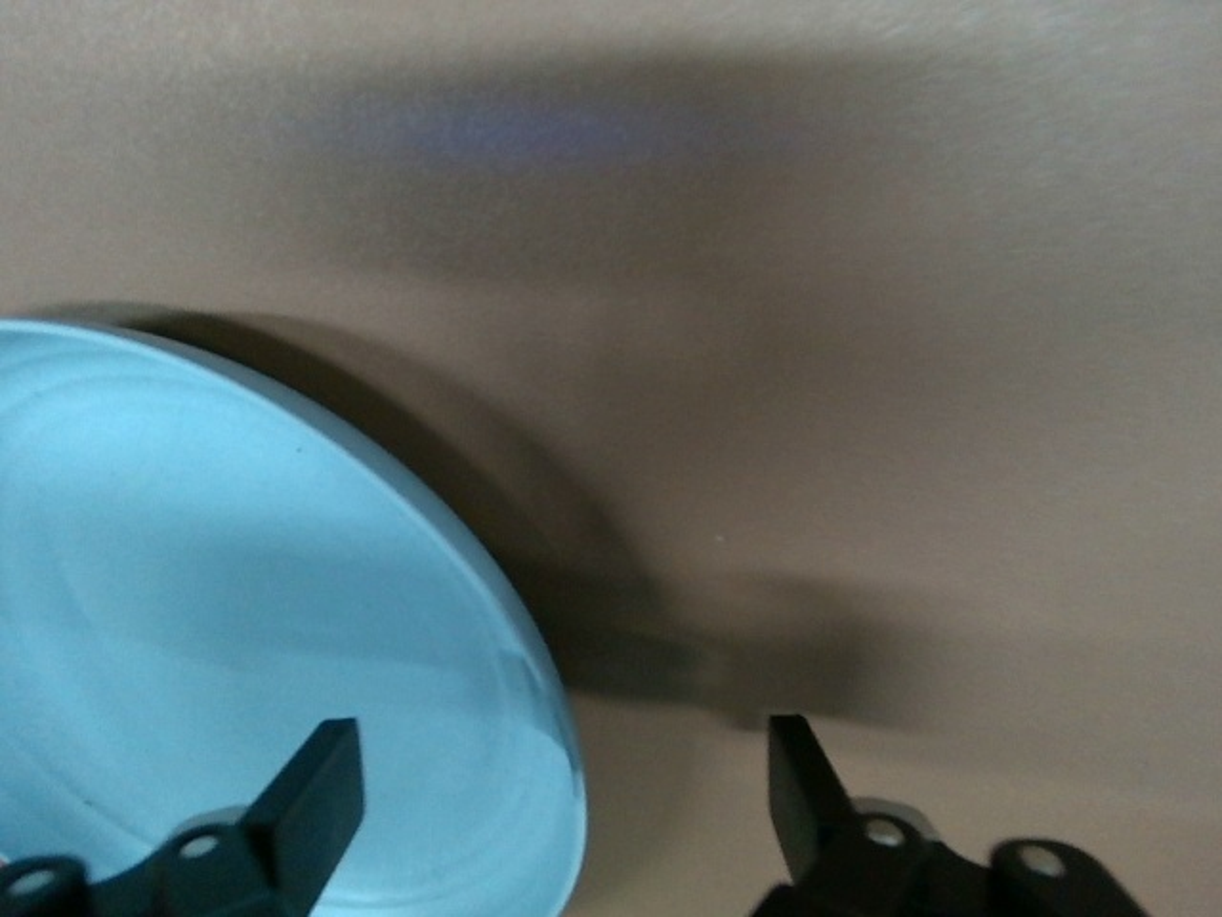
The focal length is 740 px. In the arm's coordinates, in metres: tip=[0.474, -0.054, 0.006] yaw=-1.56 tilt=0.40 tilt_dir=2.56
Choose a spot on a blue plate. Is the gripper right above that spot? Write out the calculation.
Blue plate: at (231, 574)
Spot straight below the gripper: (567, 730)
Gap right in the picture ≈ -0.085 m
Gap up in the picture ≈ 0.025 m
Picture right, in the arm's axes = (cos(yaw), sin(yaw)) = (cos(-1.56), sin(-1.56)) = (0.011, -1.000)
Picture up, in the arm's axes = (-sin(yaw), cos(yaw)) = (1.000, 0.011)
Move = gap right × picture right + gap up × picture up = -0.085 × (0.011, -1.000) + 0.025 × (1.000, 0.011) = (0.024, 0.085) m
New position = tip + move = (0.474, -0.054) + (0.024, 0.085) = (0.498, 0.031) m
Length of the move = √(0.024² + 0.085²) = 0.088 m
Lined up (within 0.02 m)? 0.088 ≥ 0.02, so no
